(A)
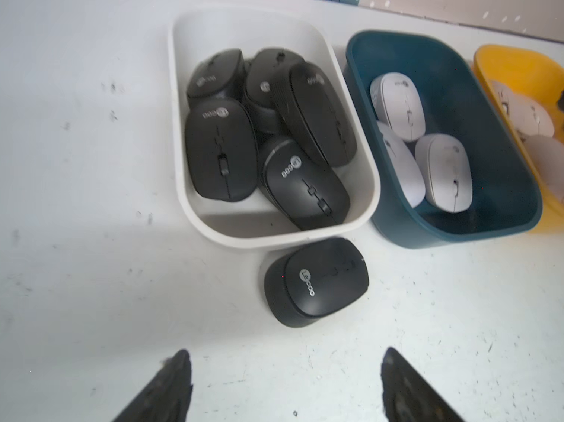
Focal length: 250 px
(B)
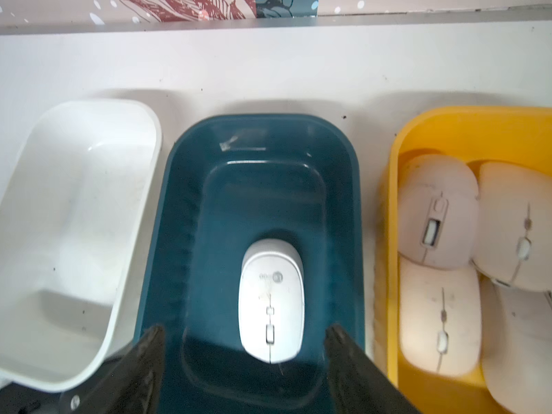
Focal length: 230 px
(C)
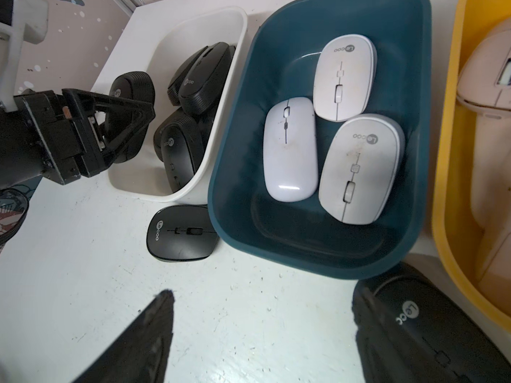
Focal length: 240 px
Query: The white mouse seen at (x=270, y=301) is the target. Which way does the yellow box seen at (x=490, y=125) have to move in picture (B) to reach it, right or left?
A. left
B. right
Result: A.
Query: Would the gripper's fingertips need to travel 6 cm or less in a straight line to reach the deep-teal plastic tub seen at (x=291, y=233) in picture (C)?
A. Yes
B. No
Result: B.
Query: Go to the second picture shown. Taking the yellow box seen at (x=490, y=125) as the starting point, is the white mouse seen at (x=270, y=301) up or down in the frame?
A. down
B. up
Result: A.
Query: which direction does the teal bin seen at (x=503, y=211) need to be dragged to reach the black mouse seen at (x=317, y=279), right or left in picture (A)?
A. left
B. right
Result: A.
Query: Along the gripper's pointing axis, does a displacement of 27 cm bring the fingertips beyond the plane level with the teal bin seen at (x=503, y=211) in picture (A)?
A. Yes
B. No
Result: A.
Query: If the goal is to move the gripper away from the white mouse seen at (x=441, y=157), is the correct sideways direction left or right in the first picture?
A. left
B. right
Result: A.
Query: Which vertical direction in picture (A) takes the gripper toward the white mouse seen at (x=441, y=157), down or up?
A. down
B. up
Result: B.
